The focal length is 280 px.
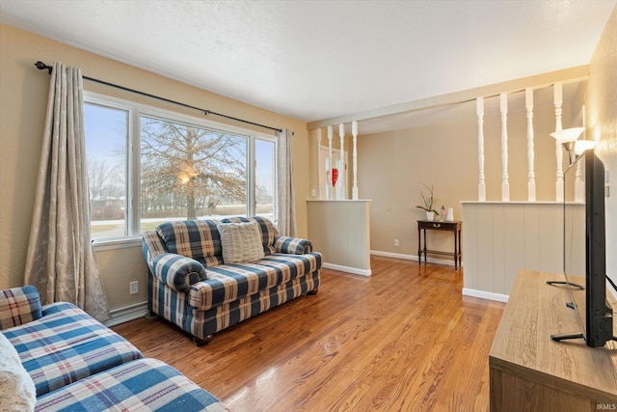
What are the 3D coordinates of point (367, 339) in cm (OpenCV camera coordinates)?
(47, 106, 225)

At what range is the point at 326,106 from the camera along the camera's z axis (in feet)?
13.1

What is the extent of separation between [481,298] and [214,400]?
3.11 m

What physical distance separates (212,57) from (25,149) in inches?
64.1

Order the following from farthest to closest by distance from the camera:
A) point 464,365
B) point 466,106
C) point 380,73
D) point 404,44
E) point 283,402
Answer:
point 466,106 → point 380,73 → point 404,44 → point 464,365 → point 283,402

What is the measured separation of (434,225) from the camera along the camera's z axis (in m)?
4.54

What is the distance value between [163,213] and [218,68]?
161 centimetres

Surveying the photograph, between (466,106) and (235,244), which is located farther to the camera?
(466,106)

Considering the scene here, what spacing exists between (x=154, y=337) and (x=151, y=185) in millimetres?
1474

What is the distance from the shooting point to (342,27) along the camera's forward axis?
2.14 metres

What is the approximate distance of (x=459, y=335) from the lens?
2289 millimetres

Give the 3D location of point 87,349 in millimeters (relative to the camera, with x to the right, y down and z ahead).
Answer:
(-1017, 660, 1295)

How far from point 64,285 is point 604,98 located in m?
4.33

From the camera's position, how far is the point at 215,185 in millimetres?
3539

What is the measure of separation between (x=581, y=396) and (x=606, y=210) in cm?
185

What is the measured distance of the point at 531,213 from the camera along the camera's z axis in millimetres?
2879

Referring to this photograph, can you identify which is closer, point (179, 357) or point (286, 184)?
point (179, 357)

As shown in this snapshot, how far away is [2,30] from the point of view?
2047 mm

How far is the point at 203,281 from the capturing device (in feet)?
7.44

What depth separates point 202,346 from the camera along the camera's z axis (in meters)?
2.15

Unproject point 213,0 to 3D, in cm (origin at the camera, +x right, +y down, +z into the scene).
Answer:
(-61, -133, 182)

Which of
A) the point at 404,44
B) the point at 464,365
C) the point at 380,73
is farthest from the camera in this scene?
the point at 380,73
